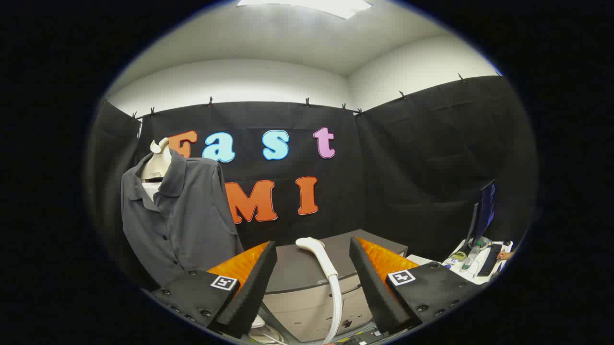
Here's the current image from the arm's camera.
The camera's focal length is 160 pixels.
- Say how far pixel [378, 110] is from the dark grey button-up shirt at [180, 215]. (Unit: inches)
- approximately 68.5 inches
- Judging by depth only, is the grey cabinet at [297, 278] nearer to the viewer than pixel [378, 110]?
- yes
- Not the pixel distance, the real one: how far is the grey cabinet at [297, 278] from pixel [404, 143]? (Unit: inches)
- approximately 51.7 inches
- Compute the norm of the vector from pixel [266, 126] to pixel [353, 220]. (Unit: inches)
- approximately 47.8 inches
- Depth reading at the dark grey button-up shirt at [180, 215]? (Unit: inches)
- approximately 12.6 inches
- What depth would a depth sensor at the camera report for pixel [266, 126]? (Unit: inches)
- approximately 45.5 inches
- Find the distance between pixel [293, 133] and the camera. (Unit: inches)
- approximately 49.0 inches
